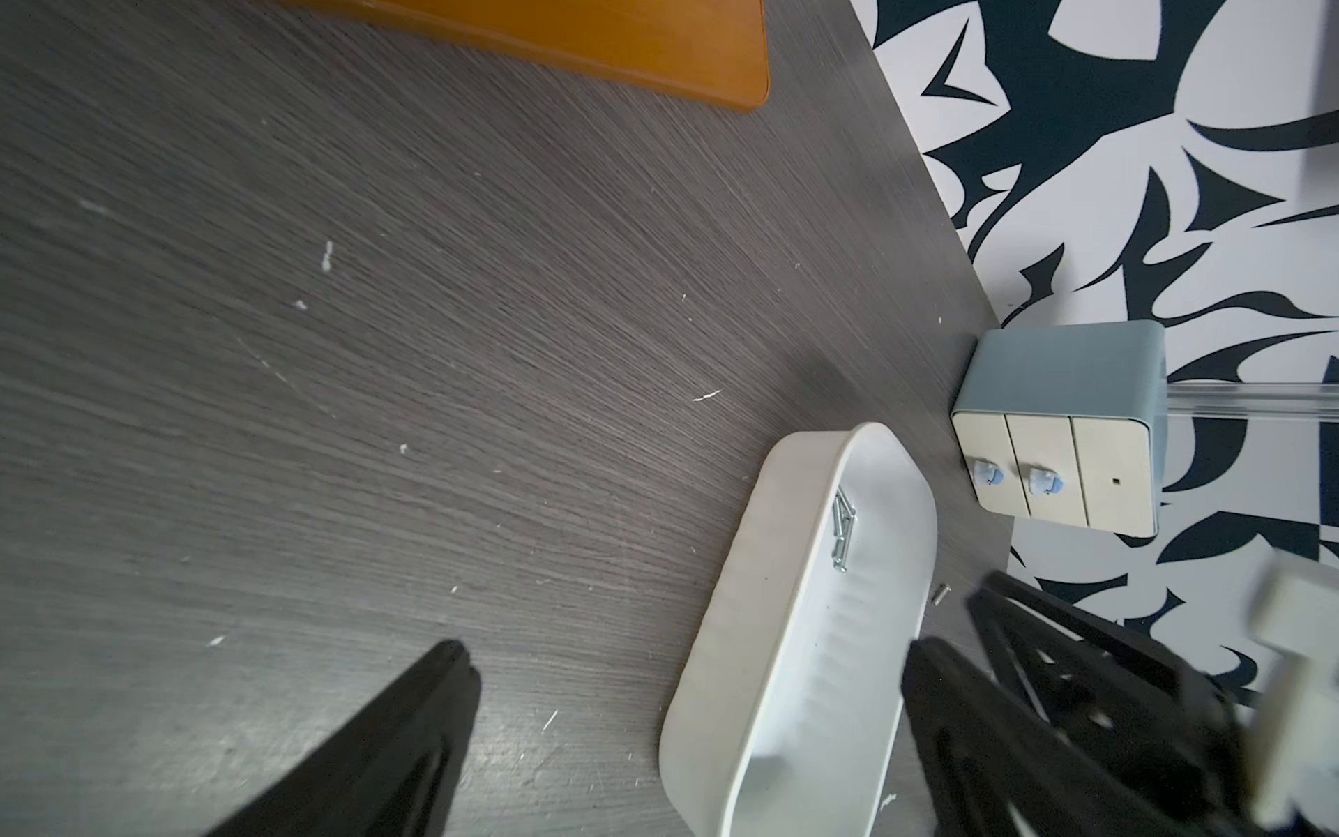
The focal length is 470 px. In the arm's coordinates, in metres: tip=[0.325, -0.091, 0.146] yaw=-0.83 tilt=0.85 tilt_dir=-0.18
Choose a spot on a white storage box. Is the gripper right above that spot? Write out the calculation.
White storage box: pixel (783, 713)
Going straight down, the gripper lands at: (462, 541)
Error right in the image ≈ 0.224 m
Error up in the image ≈ -0.158 m
Image right, in the arm's axes = (cos(yaw), sin(yaw)) = (cos(-0.83), sin(-0.83)) = (0.675, -0.738)
Image up, in the arm's axes = (-sin(yaw), cos(yaw)) = (0.738, 0.675)
Move = error right * image right + error up * image up = 0.224 * (0.675, -0.738) + (-0.158) * (0.738, 0.675) = (0.035, -0.272) m
Target = tip + move = (0.325, -0.091) + (0.035, -0.272) = (0.360, -0.363) m
Length of the move = sqrt(0.035^2 + (-0.272)^2) = 0.274 m
Lined up (within 0.02 m)? 0.274 >= 0.02, so no
